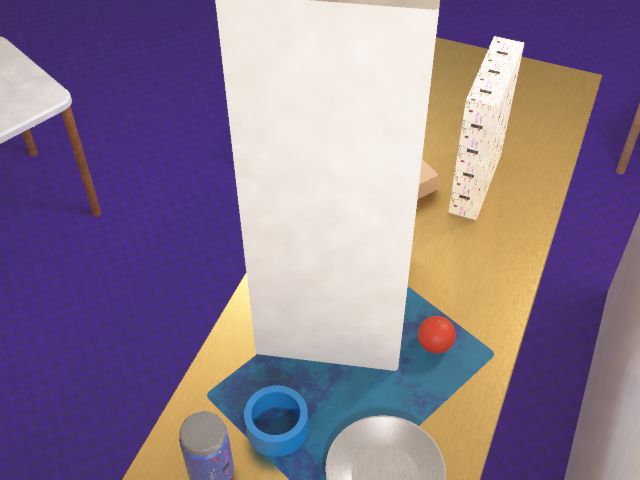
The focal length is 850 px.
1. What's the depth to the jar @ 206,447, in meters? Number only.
1.19
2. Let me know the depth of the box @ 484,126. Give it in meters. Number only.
1.47
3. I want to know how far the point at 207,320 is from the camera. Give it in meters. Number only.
2.38
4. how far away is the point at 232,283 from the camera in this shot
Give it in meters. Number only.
2.46
